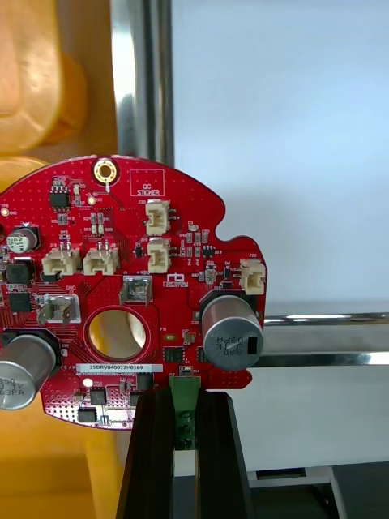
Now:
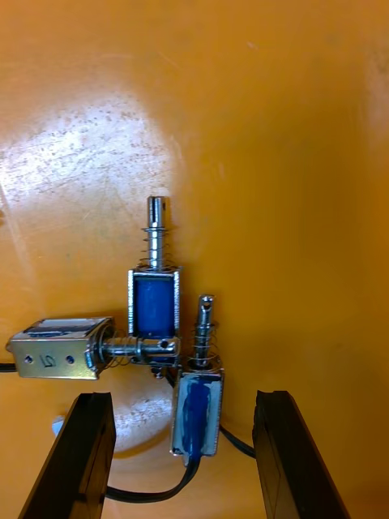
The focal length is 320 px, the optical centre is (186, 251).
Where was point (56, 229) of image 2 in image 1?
out of view
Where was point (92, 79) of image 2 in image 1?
out of view
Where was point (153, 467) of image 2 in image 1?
out of view
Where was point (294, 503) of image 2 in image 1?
on the gripper
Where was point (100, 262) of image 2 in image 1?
out of view
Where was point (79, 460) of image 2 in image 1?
on the gripper
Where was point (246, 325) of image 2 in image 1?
out of view
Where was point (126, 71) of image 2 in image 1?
out of view
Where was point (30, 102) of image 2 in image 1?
out of view
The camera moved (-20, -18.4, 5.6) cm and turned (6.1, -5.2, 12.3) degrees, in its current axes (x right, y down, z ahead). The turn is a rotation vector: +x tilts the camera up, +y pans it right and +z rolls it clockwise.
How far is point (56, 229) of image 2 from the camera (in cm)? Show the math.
In image 1: out of view, so can't triangulate
Estimated depth ≈ 10.6 cm
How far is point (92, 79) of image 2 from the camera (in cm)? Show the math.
In image 1: out of view, so can't triangulate
Estimated depth ≈ 9.7 cm
